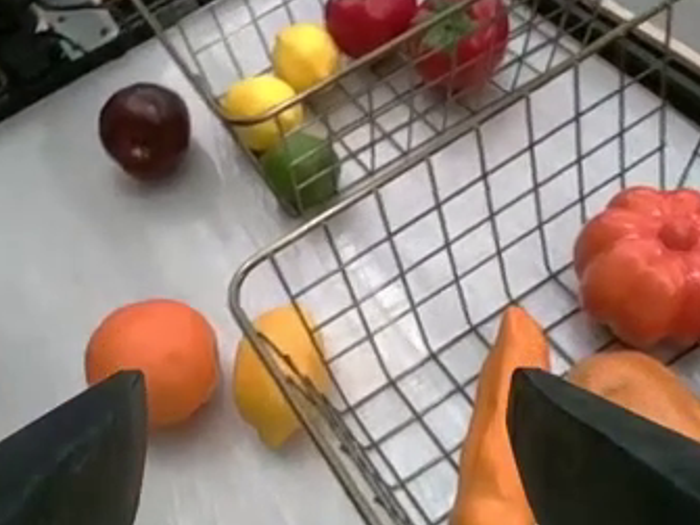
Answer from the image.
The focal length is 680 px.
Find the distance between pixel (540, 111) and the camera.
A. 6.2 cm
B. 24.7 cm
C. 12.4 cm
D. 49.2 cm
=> D
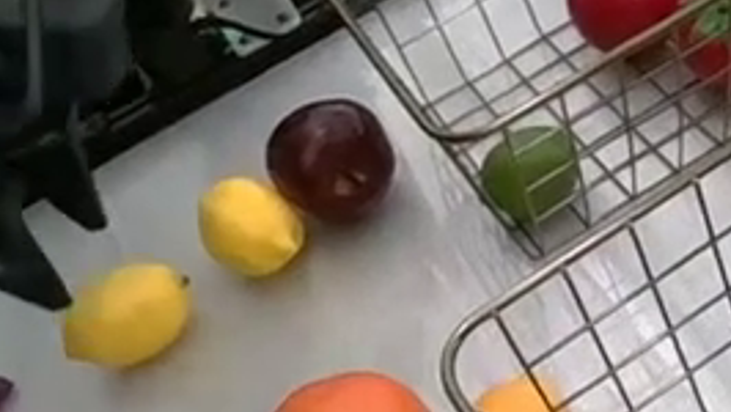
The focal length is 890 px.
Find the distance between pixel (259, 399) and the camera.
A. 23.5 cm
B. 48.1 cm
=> B
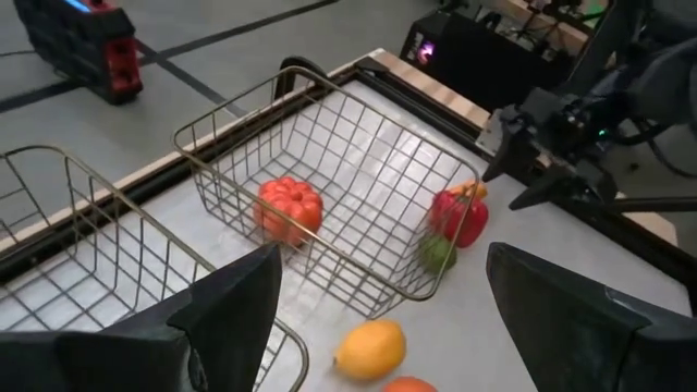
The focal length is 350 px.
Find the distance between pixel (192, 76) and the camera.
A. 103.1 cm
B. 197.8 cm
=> B
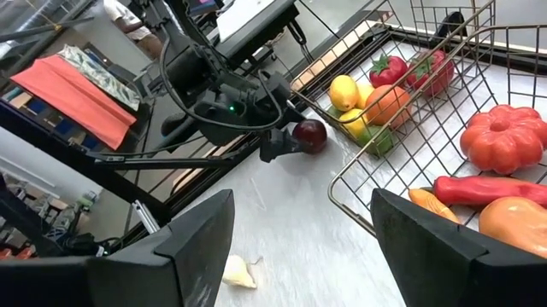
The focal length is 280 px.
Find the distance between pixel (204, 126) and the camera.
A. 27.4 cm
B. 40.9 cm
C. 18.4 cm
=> B
